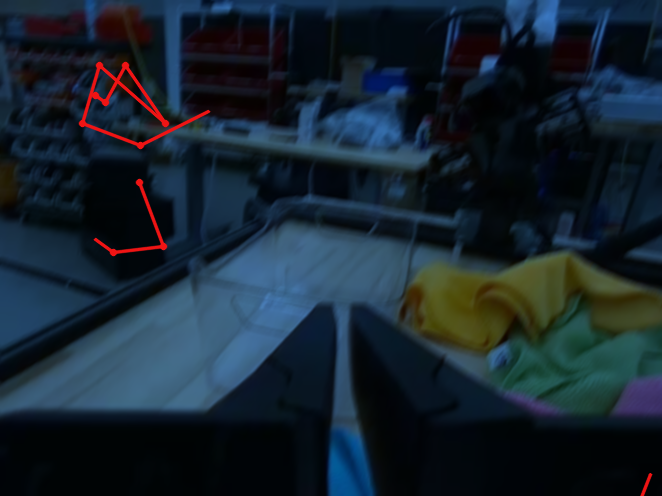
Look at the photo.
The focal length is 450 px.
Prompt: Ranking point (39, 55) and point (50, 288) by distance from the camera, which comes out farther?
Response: point (39, 55)

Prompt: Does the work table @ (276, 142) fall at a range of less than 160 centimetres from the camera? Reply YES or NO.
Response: NO

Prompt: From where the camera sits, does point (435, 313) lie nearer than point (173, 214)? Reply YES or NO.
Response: YES

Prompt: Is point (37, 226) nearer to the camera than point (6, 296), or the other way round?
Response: point (6, 296)

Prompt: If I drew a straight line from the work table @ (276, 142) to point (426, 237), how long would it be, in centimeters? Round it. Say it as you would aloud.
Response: one hundred seventy centimetres

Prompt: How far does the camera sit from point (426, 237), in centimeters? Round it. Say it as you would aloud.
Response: seventy-seven centimetres

